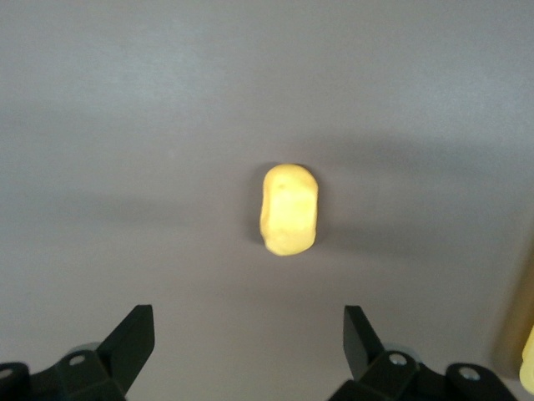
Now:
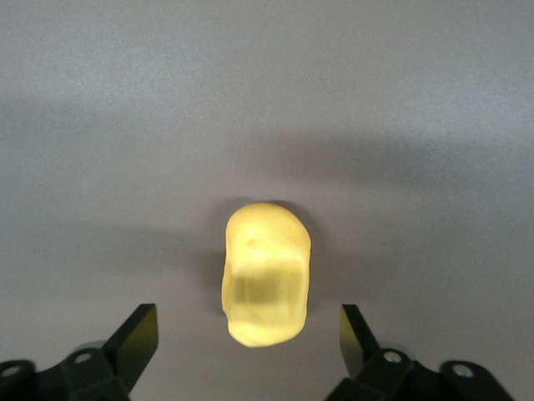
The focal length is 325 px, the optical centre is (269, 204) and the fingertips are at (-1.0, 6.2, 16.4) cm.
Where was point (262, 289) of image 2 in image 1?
[288, 214]
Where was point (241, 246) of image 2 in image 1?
[275, 189]
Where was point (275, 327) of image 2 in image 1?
[296, 240]
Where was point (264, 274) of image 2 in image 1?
[290, 204]
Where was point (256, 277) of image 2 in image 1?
[285, 207]
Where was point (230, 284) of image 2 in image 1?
[269, 214]
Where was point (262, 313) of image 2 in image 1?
[288, 230]
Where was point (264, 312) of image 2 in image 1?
[289, 229]
